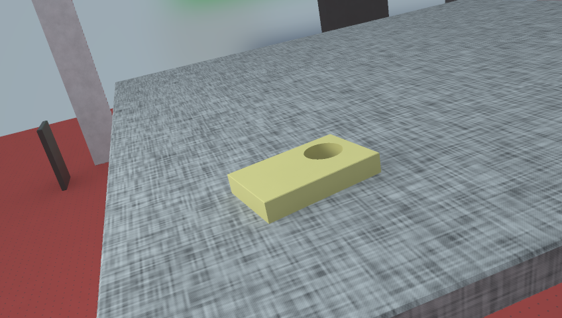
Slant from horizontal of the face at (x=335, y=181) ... 90°
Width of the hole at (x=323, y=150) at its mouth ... 0.032 m
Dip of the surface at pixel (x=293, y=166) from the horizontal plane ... 0°
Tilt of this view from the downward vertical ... 67°
